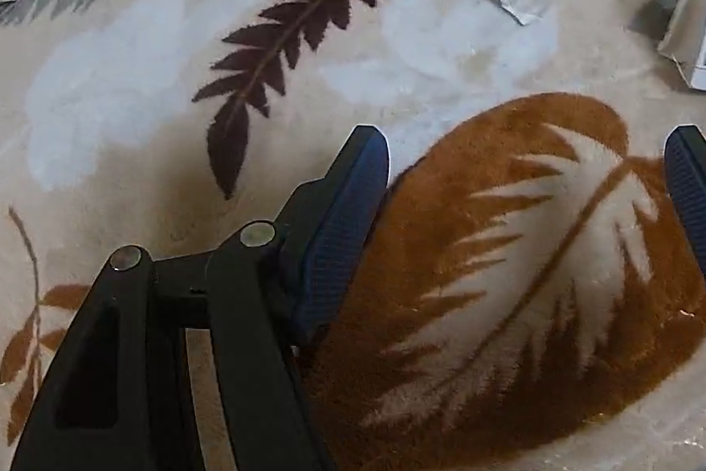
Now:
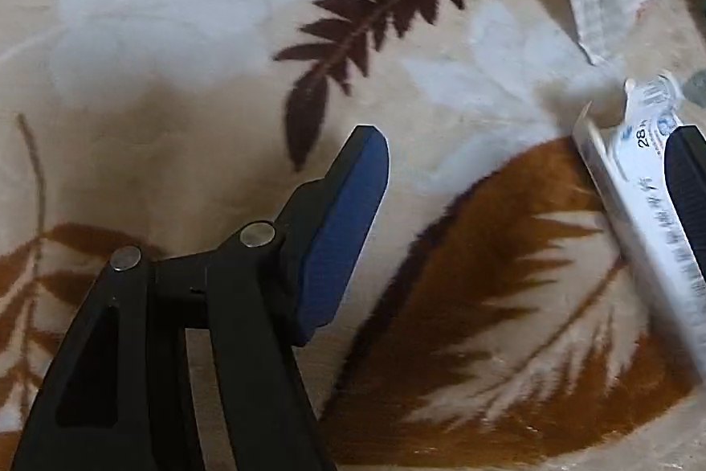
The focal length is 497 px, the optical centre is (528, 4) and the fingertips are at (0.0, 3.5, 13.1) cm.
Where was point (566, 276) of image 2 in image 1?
[514, 253]
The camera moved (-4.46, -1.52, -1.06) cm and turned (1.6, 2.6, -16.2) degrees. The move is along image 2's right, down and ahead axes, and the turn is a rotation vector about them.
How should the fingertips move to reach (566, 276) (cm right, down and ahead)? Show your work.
Same point in image 1: (514, 253)
Lens distortion: too large to triangulate
Estimated depth ≈ 14.6 cm
Right of the camera ≈ 1.3 cm
Down from the camera ≈ 9.0 cm
From the fingertips = (right, down, depth) - fingertips = (1.3, 9.0, 14.6) - (0.0, 3.5, 13.1) = (1.3, 5.5, 1.5) cm
Is that point where the fingertips would close? no
